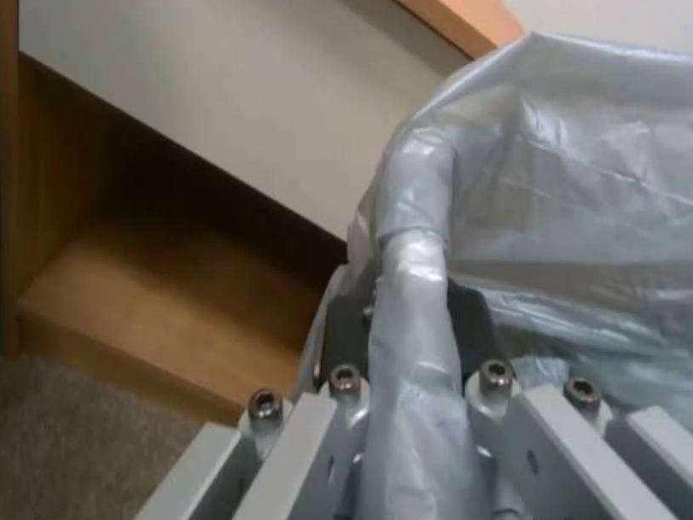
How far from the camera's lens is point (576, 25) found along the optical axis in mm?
572

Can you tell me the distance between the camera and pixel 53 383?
1.534 feet

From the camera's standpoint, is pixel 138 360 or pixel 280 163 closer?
pixel 280 163

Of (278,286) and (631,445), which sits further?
(278,286)

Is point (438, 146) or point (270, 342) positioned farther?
point (270, 342)

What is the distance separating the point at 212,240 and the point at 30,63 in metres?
0.293

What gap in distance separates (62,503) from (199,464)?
0.438m

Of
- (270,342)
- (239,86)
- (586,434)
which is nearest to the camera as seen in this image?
(586,434)

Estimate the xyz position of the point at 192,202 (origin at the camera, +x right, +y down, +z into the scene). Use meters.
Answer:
(-0.224, -0.063, 0.621)

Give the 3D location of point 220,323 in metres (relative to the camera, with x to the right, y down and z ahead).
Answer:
(-0.156, 0.059, 0.532)

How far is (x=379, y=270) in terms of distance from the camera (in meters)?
0.137

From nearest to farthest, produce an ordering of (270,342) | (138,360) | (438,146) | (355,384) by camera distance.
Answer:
(355,384) < (438,146) < (138,360) < (270,342)

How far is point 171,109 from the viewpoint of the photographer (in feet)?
1.055

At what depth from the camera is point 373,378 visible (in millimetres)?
109

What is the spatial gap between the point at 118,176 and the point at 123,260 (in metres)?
0.100

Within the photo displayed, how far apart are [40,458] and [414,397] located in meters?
0.473

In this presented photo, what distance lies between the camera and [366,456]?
100mm

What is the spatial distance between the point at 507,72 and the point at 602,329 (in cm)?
8.9

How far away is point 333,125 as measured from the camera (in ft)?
1.037

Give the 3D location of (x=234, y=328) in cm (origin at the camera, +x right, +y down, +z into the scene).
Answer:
(-14.1, 6.5, 53.9)

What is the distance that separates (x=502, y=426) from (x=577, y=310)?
9.8 centimetres

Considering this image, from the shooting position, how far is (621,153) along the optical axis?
14.9 centimetres

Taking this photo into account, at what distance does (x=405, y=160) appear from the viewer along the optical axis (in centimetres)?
14.6
